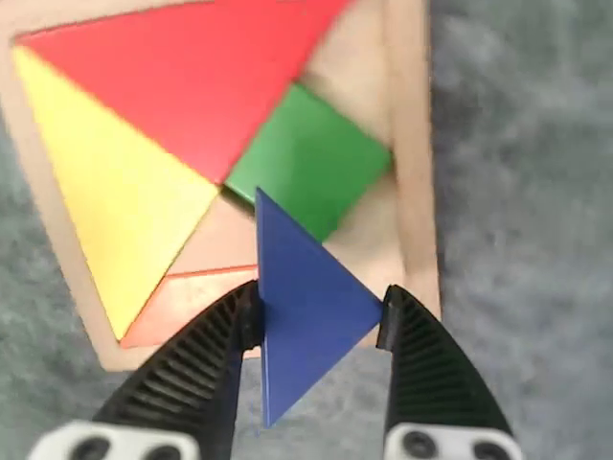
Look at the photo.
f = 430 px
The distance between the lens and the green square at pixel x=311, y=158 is 5.1 inches.
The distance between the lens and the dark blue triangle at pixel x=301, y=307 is 4.6 inches.
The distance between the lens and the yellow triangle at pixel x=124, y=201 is 5.5 inches.
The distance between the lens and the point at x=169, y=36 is 4.8 inches.
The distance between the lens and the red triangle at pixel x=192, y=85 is 4.9 inches.
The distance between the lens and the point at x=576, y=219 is 5.4 inches.
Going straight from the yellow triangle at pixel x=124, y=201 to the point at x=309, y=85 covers 2.7 inches.
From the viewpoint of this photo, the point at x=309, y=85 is 5.0 inches away.
